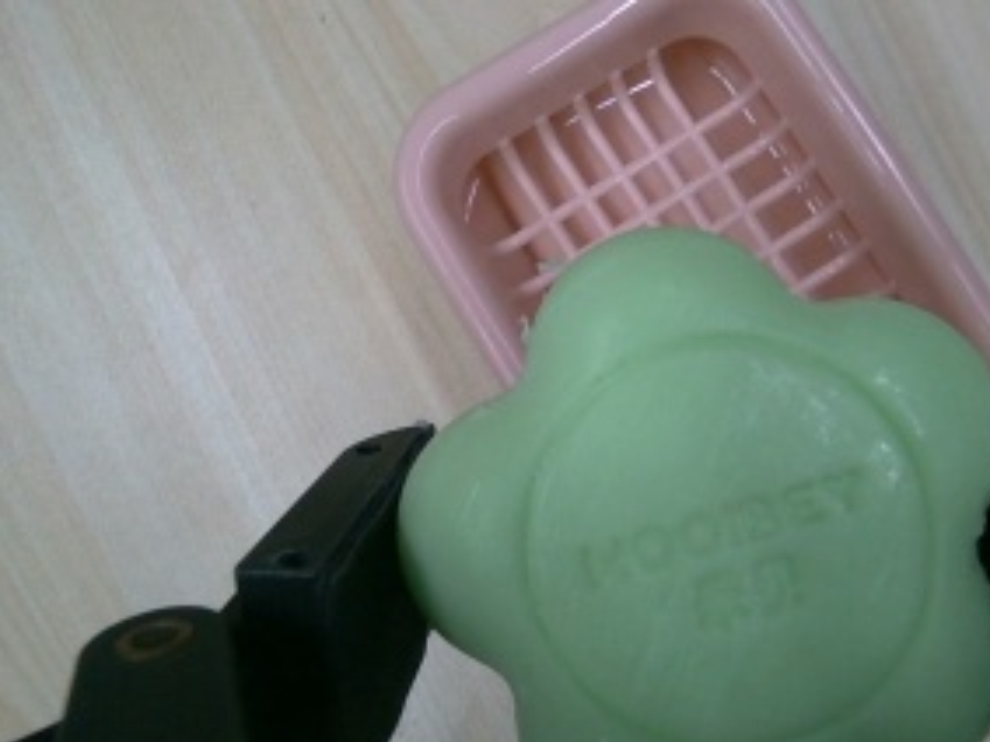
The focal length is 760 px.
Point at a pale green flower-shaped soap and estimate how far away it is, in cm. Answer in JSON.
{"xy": [690, 519], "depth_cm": 6.8}
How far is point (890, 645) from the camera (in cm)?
6.9
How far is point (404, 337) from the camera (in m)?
0.170
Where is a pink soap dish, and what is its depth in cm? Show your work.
Location: (673, 113)
Endpoints: (400, 156), (947, 232)
Span in the image = √((947 - 400)² + (232 - 156)²) = 552 px
True span ≈ 10.3 cm
Distance from the camera = focal length × true span / span in the image = 760 × 10.3 / 552 = 14.2 cm
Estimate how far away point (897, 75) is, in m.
0.174
